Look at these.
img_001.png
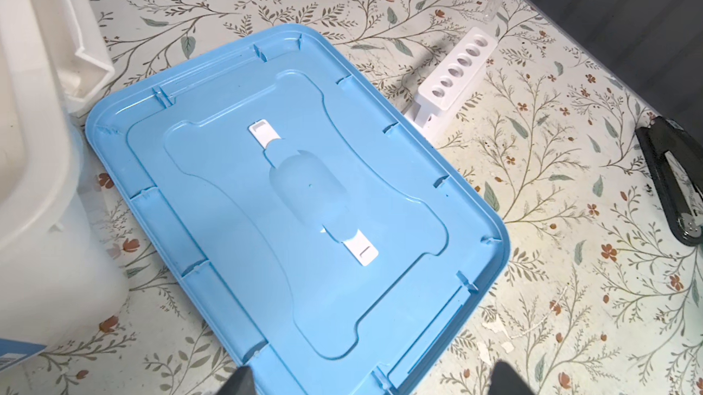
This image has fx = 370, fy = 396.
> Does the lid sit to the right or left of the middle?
left
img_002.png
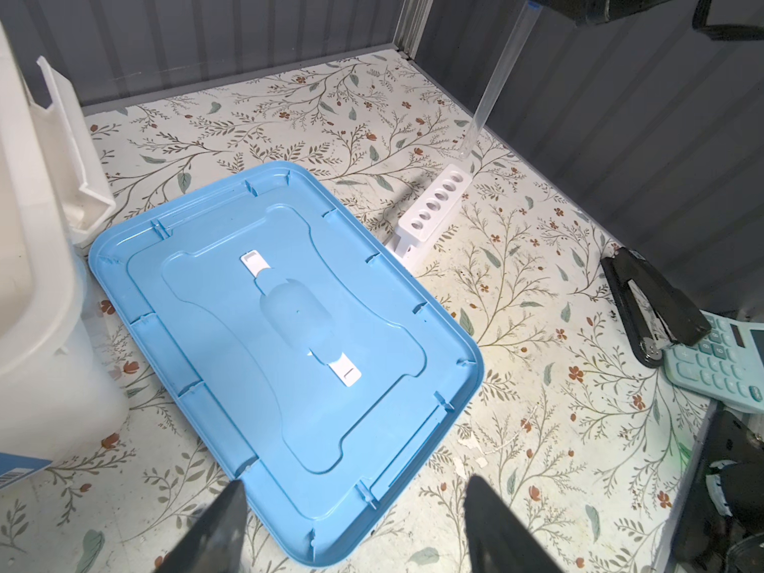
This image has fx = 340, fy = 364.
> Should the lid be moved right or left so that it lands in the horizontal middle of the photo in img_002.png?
right
